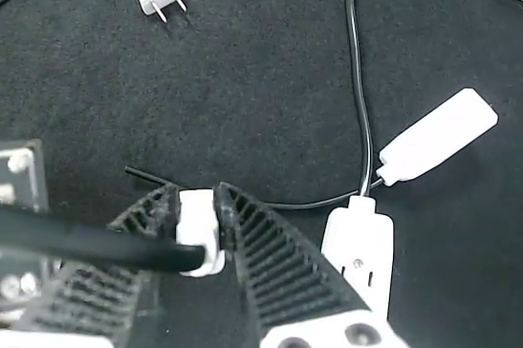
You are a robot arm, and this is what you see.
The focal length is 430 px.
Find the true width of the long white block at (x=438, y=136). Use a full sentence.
The real-world width of the long white block at (x=438, y=136) is close to 0.021 m.
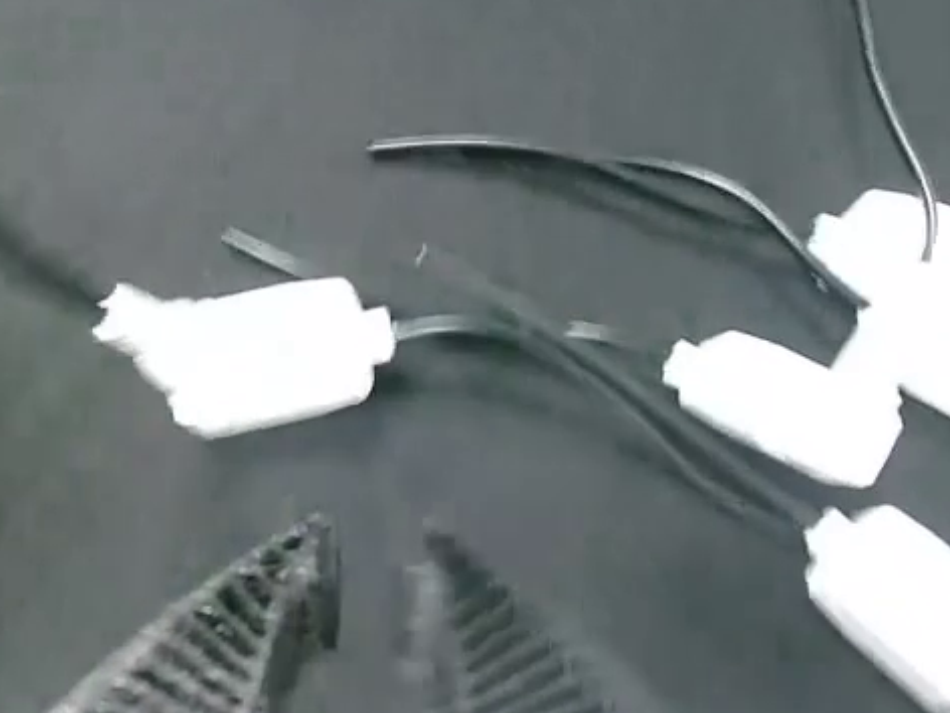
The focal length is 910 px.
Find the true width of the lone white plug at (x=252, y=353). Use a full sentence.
The real-world width of the lone white plug at (x=252, y=353) is close to 0.037 m.
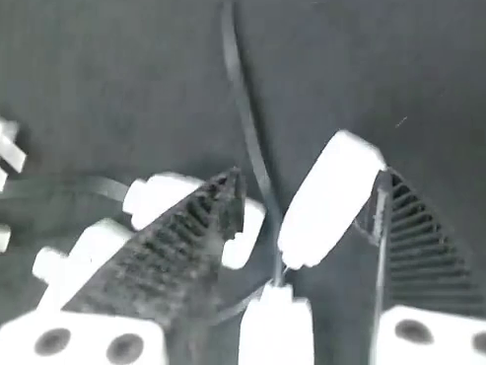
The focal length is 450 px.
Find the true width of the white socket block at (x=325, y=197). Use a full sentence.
The real-world width of the white socket block at (x=325, y=197) is close to 0.024 m.
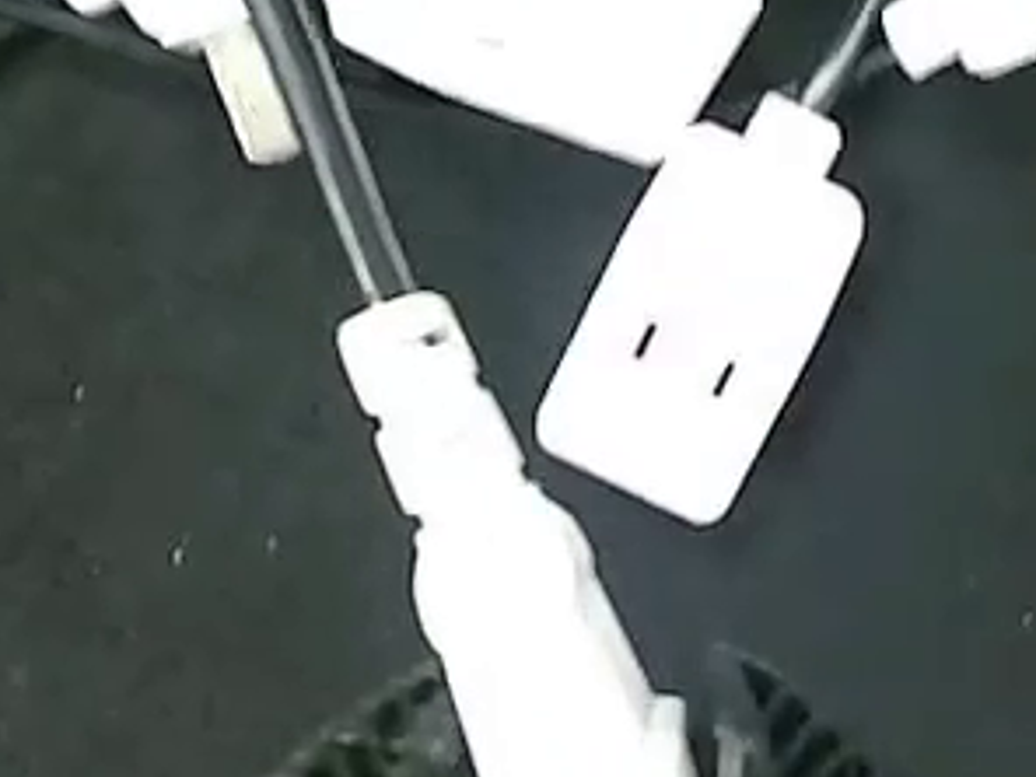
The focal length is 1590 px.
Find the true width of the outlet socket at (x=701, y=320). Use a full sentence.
The real-world width of the outlet socket at (x=701, y=320) is close to 0.030 m.
